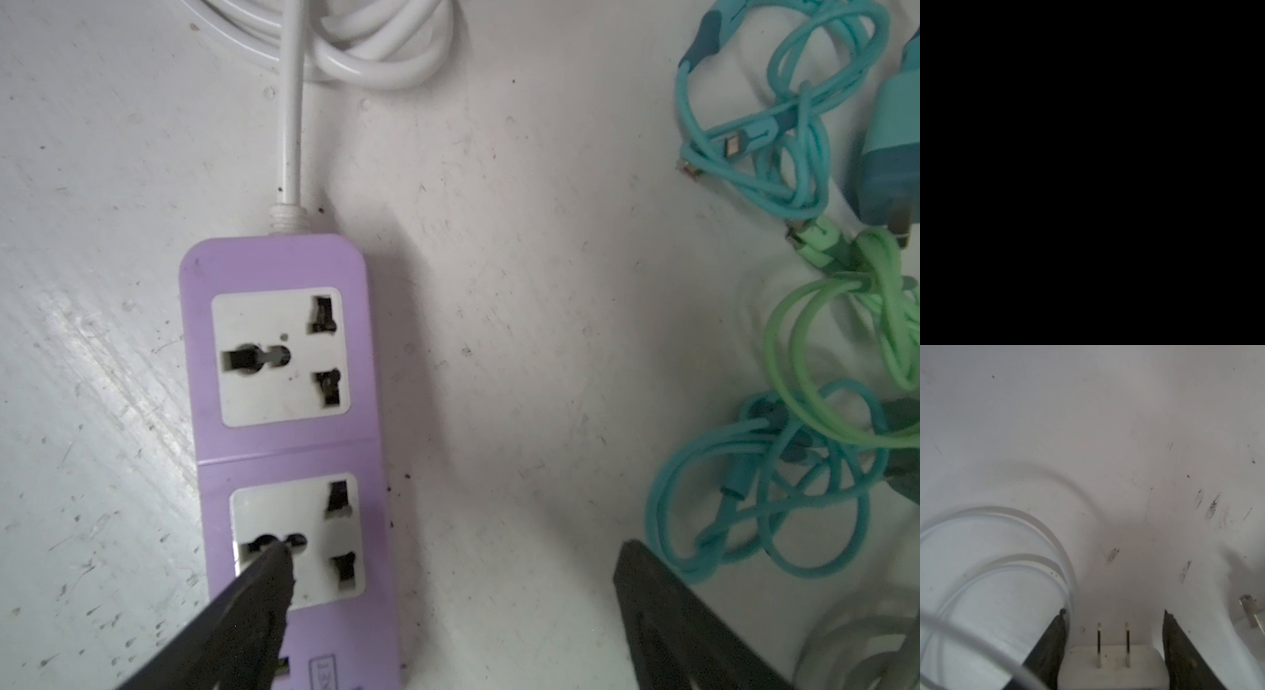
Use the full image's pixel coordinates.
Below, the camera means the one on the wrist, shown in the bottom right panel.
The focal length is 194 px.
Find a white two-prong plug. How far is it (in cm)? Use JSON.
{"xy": [1112, 668], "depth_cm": 7.9}
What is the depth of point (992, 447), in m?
0.100
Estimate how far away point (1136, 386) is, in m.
0.108
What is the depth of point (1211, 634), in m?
0.105
